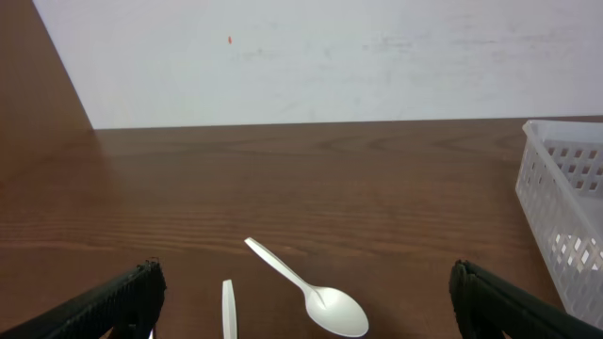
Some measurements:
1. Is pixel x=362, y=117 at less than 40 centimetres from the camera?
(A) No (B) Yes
(A)
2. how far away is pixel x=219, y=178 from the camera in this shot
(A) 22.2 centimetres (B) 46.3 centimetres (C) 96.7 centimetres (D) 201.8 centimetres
(B)
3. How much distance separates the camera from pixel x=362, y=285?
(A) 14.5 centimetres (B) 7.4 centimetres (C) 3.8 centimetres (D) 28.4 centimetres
(D)
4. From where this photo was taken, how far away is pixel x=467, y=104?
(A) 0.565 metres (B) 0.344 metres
(A)
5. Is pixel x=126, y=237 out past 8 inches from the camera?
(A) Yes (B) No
(A)
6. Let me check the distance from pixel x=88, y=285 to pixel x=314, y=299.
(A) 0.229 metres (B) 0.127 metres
(A)
